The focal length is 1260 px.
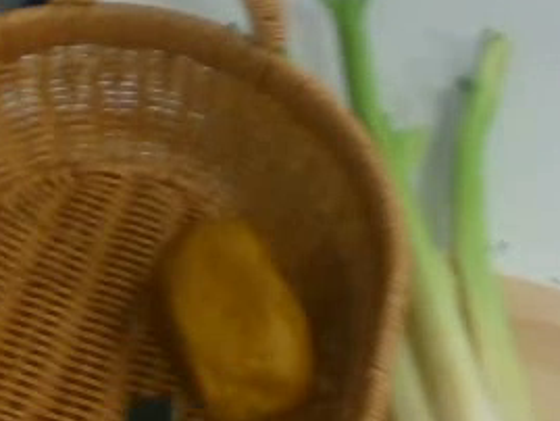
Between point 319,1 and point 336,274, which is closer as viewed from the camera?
point 336,274

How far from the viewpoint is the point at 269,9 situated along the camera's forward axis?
1.808 ft

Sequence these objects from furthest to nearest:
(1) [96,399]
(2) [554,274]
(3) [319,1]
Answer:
(3) [319,1] → (2) [554,274] → (1) [96,399]

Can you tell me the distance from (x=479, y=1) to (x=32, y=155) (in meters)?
0.264

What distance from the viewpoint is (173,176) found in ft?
1.988

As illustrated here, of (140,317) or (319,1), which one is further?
(319,1)

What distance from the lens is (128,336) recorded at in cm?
55.9

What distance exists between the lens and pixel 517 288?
1.948ft

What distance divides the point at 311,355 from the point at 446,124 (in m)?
0.179

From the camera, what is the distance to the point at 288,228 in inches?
23.06

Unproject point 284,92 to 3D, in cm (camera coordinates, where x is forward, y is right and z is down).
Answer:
(56.5, 0.2, -5.3)

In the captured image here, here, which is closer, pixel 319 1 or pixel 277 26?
pixel 277 26

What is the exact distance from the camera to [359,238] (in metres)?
0.552

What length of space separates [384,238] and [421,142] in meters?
0.099

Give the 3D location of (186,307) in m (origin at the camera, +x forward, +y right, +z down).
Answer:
(0.516, -0.039, 0.040)

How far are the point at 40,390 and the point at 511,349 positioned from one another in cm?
20.5

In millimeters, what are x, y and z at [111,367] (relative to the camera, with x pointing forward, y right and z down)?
(551, -74, 69)

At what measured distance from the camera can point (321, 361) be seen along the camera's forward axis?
53.9 cm

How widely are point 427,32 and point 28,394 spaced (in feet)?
0.967

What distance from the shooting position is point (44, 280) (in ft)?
1.877

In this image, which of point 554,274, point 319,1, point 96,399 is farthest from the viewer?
point 319,1

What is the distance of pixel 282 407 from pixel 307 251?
89 mm

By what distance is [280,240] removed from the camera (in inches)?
23.18
